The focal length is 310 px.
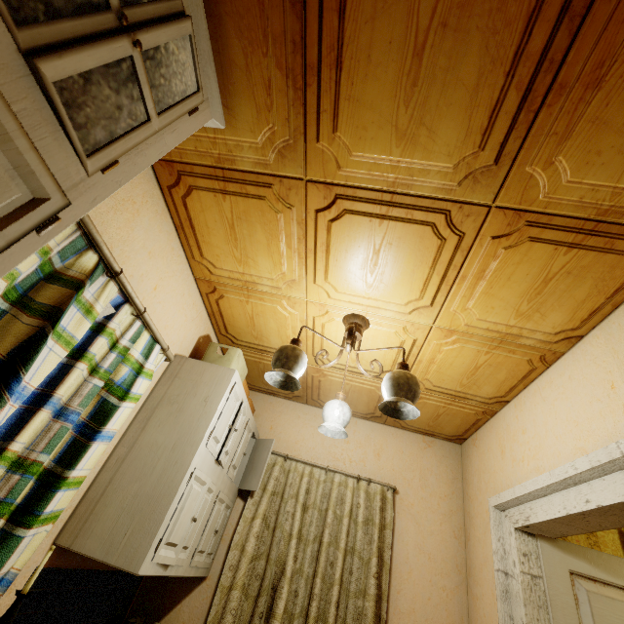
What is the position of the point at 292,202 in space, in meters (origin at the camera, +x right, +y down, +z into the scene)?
(-0.10, -0.56, 1.58)

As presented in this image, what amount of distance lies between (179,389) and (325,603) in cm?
193

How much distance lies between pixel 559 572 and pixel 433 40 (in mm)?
2747

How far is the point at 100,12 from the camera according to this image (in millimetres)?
723

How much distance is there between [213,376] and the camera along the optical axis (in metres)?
2.11

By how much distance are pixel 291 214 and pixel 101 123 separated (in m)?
0.95

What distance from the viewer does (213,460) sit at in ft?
6.71

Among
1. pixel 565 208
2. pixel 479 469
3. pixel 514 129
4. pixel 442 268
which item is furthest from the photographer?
pixel 479 469

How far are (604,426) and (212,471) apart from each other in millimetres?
2193

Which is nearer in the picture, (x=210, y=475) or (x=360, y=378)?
(x=210, y=475)

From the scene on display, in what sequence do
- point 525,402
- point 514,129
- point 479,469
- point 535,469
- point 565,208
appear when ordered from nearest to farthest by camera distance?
1. point 514,129
2. point 565,208
3. point 535,469
4. point 525,402
5. point 479,469

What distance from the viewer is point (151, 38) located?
852 mm

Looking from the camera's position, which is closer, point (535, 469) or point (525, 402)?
point (535, 469)

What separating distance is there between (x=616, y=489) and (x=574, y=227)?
1137 millimetres

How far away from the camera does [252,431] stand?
279cm

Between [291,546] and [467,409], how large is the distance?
1.80 meters

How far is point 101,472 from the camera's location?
1720 mm

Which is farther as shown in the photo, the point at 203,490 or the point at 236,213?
the point at 203,490

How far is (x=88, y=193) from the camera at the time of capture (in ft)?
2.58

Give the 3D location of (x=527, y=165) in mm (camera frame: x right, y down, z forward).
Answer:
(827, -562, 1195)

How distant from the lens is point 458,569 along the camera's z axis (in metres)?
2.49

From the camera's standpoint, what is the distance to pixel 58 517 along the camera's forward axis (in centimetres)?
140

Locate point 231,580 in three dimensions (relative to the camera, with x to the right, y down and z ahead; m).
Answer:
(-0.61, 2.02, 2.35)
